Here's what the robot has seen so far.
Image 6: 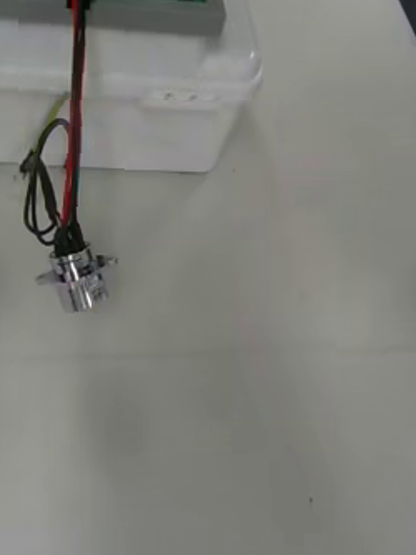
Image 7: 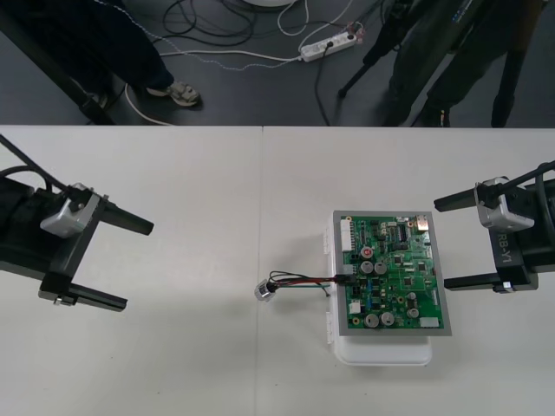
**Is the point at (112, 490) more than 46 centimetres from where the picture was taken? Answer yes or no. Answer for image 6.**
No.

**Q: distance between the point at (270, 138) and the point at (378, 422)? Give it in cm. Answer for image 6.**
22.8

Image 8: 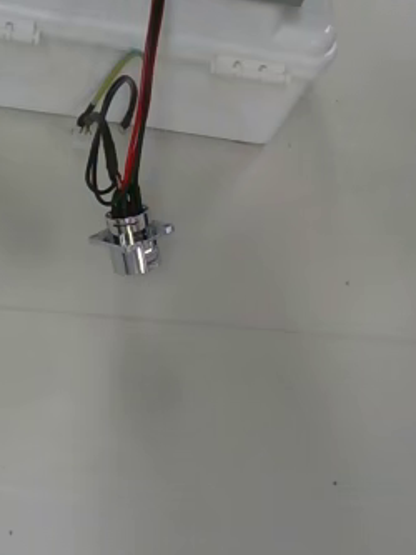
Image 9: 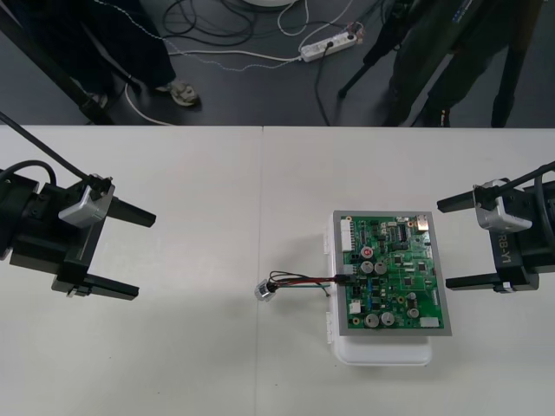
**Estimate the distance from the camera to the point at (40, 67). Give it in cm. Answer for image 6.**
34.6

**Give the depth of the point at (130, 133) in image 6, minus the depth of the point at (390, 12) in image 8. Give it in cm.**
-15.2

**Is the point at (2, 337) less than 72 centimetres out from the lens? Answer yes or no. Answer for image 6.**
Yes.

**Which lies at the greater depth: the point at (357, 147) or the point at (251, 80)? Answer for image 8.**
point at (357, 147)

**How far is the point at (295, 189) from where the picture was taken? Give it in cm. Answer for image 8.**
45.6

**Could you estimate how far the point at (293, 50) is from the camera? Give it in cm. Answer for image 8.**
36.0

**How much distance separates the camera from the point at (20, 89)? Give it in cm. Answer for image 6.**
36.0

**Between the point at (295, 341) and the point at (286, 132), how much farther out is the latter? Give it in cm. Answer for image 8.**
6.9

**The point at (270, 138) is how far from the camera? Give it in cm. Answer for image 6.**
51.3

